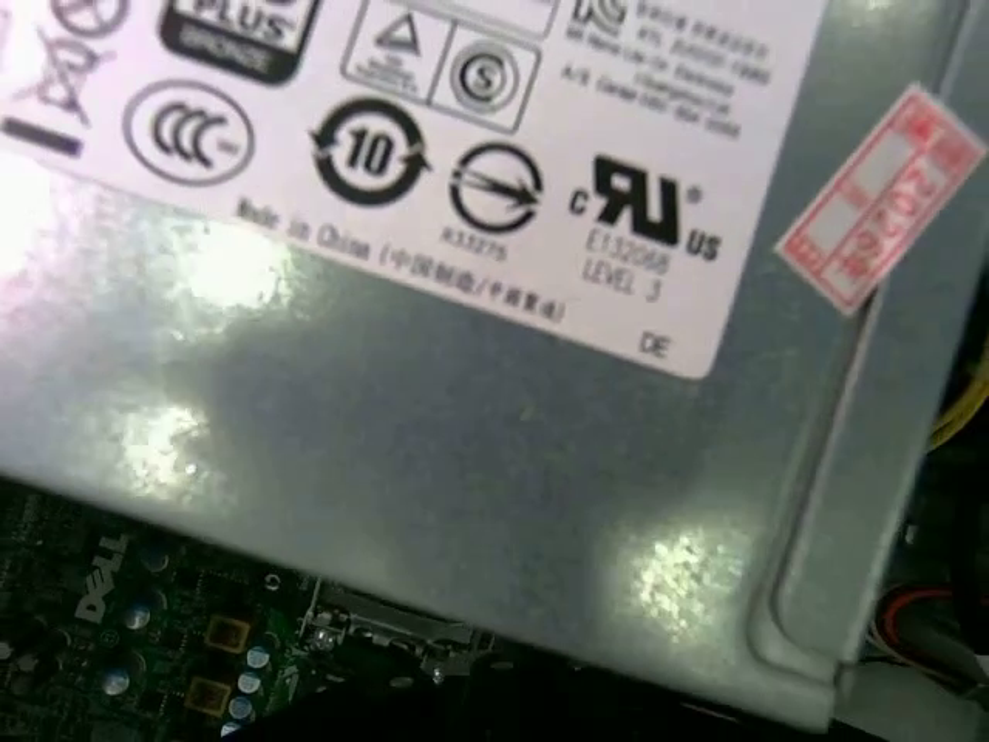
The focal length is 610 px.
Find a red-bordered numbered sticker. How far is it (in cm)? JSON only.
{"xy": [873, 209], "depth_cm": 4.0}
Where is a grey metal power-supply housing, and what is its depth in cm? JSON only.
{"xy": [671, 532], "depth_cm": 4.0}
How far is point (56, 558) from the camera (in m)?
0.174
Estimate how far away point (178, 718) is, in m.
0.175
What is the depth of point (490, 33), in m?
0.039
